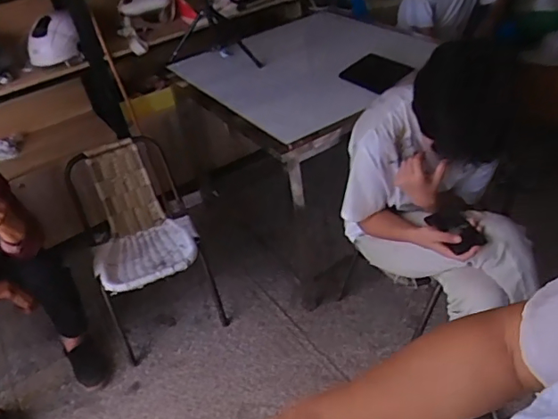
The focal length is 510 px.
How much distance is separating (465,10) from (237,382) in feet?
6.178

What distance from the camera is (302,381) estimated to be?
1593 millimetres

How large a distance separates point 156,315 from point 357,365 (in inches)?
29.75

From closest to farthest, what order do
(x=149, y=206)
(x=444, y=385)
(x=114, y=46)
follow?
(x=444, y=385), (x=149, y=206), (x=114, y=46)

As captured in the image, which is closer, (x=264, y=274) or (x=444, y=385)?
(x=444, y=385)

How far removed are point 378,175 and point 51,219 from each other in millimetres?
1521

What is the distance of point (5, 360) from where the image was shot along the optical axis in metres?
1.814

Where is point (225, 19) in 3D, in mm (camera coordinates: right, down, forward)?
(-214, -768, 2053)

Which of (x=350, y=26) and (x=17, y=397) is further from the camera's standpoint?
(x=350, y=26)

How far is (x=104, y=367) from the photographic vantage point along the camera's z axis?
1704 mm

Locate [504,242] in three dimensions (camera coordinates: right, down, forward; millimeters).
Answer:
(485, 72, 1091)

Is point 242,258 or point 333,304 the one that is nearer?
point 333,304

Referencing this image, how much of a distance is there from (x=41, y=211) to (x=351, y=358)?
1356 millimetres

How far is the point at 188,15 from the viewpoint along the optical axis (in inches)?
83.31

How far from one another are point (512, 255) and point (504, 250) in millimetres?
21

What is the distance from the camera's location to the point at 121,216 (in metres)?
1.744

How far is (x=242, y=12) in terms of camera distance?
218.5 cm

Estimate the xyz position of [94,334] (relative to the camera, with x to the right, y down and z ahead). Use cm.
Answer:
(-61.1, 41.3, 167.8)

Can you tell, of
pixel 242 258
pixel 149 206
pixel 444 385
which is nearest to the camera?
pixel 444 385

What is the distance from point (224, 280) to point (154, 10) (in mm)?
1143

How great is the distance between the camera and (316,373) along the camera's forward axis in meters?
1.605

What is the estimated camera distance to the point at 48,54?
181.6cm

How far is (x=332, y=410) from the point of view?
1.401 ft
